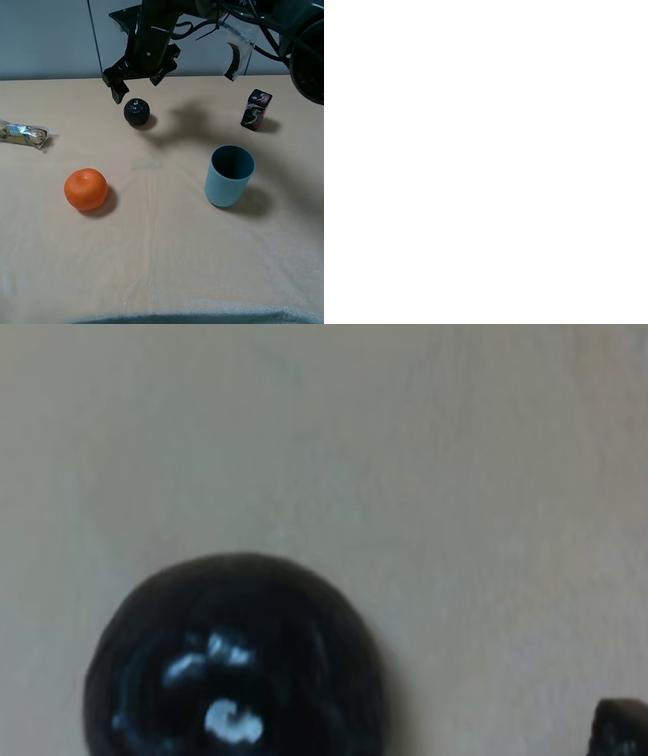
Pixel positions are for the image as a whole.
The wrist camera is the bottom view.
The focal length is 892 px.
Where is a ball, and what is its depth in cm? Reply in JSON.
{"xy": [236, 710], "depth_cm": 15.2}
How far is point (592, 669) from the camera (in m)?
0.198
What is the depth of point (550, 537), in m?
0.198
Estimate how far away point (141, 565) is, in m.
0.203
